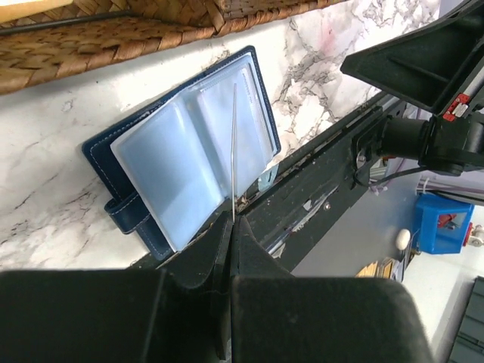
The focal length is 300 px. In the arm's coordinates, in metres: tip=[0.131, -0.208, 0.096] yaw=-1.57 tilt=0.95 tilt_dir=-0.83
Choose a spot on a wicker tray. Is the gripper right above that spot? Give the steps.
Wicker tray: pixel (76, 38)
Spot straight below the gripper: (160, 193)
Offset right in the picture: about -0.042 m
Offset up in the picture: about 0.086 m
Picture right, in the arm's axes = (cos(yaw), sin(yaw)) = (cos(-1.57), sin(-1.57)) = (0.001, -1.000)
Picture up, in the arm's axes = (-sin(yaw), cos(yaw)) = (1.000, 0.001)
Move = offset right * picture right + offset up * picture up = -0.042 * (0.001, -1.000) + 0.086 * (1.000, 0.001) = (0.086, 0.042) m
New position = tip + move = (0.131, -0.208) + (0.086, 0.042) = (0.217, -0.166) m
Length of the move = sqrt(0.086^2 + 0.042^2) = 0.096 m
Lined up (within 0.02 m)? 0.096 >= 0.02, so no
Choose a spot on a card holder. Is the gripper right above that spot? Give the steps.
Card holder: pixel (126, 208)
Spot straight below the gripper: (160, 193)
Offset right in the picture: about -0.021 m
Offset up in the picture: about -0.005 m
Picture right, in the arm's axes = (cos(yaw), sin(yaw)) = (cos(-1.57), sin(-1.57)) = (0.001, -1.000)
Picture up, in the arm's axes = (-sin(yaw), cos(yaw)) = (1.000, 0.001)
Move = offset right * picture right + offset up * picture up = -0.021 * (0.001, -1.000) + (-0.005) * (1.000, 0.001) = (-0.005, 0.021) m
New position = tip + move = (0.131, -0.208) + (-0.005, 0.021) = (0.126, -0.187) m
Length of the move = sqrt((-0.005)^2 + 0.021^2) = 0.022 m
Lined up (within 0.02 m)? 0.022 >= 0.02, so no
